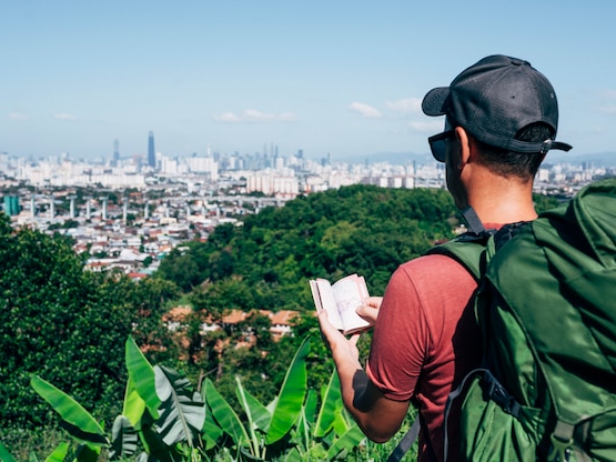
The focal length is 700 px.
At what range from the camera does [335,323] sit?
1457 millimetres

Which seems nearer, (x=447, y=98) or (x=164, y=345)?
(x=447, y=98)

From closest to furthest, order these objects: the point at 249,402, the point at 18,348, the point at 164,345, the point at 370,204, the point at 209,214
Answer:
the point at 249,402 → the point at 18,348 → the point at 164,345 → the point at 370,204 → the point at 209,214

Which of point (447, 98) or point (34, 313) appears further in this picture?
point (34, 313)

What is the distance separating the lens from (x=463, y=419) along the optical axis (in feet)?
3.44

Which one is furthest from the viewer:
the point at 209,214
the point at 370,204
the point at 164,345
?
the point at 209,214

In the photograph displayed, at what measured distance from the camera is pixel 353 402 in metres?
1.24

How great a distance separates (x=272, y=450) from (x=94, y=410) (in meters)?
8.09

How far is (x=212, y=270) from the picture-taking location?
114 feet

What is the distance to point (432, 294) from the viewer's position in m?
1.08

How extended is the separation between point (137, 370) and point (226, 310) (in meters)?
13.6

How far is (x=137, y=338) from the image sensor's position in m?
13.9

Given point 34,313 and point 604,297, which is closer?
point 604,297

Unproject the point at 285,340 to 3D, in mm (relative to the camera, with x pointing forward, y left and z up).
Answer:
(16616, 524, -2583)

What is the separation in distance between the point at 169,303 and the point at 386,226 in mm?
17039

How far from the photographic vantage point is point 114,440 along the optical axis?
292 cm

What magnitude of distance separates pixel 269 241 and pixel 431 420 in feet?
121

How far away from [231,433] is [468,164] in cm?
215

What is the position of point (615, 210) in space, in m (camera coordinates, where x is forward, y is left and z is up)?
(0.94, -0.41, 0.03)

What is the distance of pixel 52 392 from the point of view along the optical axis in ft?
9.94

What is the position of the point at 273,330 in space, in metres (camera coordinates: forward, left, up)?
(19.78, 0.97, -2.79)

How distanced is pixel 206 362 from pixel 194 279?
819 inches

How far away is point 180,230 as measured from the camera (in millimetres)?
63278
